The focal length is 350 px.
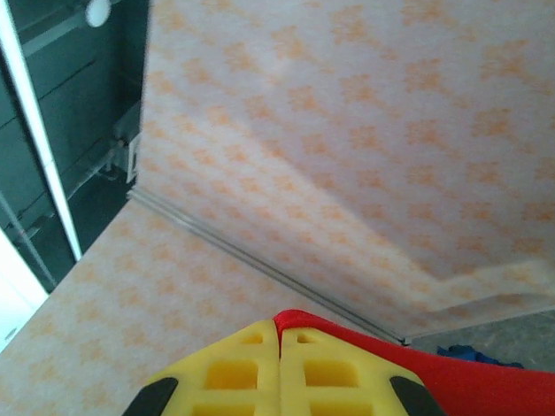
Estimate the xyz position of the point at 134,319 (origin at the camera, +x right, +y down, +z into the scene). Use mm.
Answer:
(-357, 280, 868)

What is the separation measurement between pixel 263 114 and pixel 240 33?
14.7 cm

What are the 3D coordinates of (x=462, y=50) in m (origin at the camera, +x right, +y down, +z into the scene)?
(0.233, -0.198, 0.427)

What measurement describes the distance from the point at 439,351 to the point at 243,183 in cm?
63.4

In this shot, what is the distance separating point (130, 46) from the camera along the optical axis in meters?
3.365

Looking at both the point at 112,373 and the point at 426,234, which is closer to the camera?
the point at 426,234

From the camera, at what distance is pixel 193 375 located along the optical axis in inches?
2.51

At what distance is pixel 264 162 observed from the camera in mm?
726

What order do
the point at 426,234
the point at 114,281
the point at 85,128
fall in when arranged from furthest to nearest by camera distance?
the point at 85,128, the point at 114,281, the point at 426,234

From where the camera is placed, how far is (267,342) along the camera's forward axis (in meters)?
0.077

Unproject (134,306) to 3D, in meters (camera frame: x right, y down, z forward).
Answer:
(-0.362, 0.251, 0.881)

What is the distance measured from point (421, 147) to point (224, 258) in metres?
0.660

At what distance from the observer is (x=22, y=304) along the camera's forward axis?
3277 mm

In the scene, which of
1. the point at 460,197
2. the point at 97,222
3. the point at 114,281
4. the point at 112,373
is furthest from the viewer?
the point at 97,222

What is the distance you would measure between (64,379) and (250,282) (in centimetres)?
49.2

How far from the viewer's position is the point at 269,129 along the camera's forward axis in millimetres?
654

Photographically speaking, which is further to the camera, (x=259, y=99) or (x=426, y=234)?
(x=426, y=234)

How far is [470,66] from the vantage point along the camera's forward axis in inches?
17.21

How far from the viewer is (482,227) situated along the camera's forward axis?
0.633 meters

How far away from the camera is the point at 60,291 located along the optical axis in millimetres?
836

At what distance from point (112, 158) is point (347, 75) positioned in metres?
4.093

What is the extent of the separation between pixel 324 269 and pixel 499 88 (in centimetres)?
63.5

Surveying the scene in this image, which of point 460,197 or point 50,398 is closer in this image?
point 460,197
